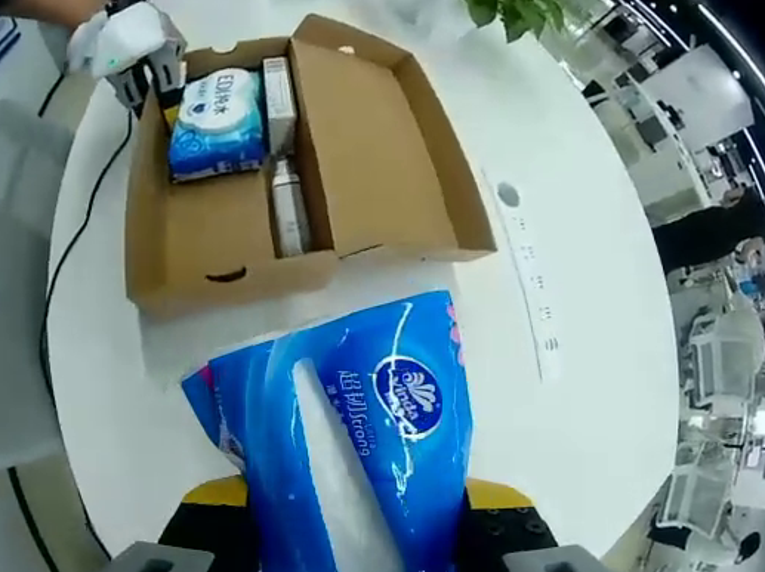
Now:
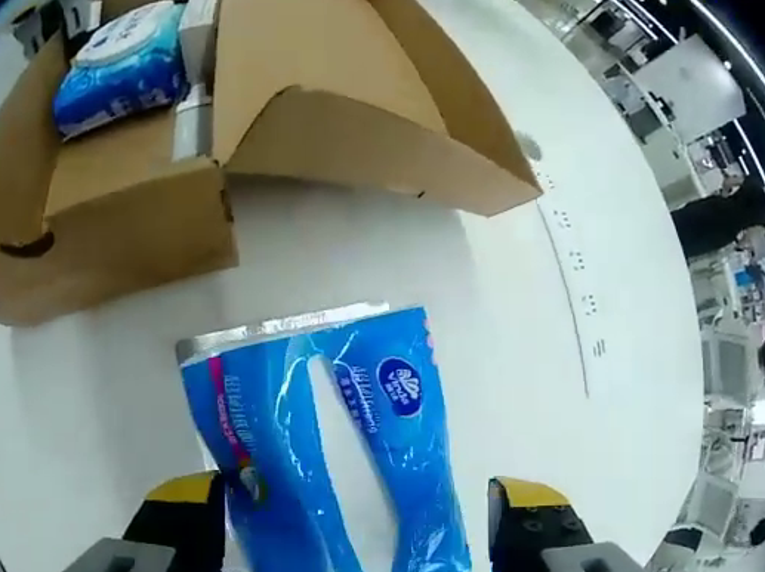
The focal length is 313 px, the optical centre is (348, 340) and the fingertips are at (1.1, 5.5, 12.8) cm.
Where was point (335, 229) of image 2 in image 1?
[367, 268]
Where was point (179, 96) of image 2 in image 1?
[266, 164]
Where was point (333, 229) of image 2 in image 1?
[366, 268]
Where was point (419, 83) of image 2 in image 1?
[429, 163]
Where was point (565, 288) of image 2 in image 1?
[525, 303]
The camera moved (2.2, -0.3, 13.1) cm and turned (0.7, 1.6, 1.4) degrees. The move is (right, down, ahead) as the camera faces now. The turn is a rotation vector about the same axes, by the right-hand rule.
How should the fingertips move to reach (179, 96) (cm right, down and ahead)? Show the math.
Match in image 1: (266, 164)
Lens distortion: too large to triangulate
Estimated depth ≈ 14.8 cm
Right of the camera ≈ -12.2 cm
Down from the camera ≈ -17.6 cm
From the fingertips = (right, down, depth) - fingertips = (-12.2, -17.6, 14.8) - (1.1, 5.5, 12.8) = (-13.3, -23.1, 2.0) cm
Would the fingertips close on that exact spot? no
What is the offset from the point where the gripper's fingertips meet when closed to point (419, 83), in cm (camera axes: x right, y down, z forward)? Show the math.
Match in image 1: (429, 163)
Lens distortion: too large to triangulate
Estimated depth ≈ 15.8 cm
Right of the camera ≈ 4.9 cm
Down from the camera ≈ -17.9 cm
From the fingertips = (right, down, depth) - fingertips = (4.9, -17.9, 15.8) - (1.1, 5.5, 12.8) = (3.8, -23.4, 3.0) cm
Would the fingertips close on that exact spot? no
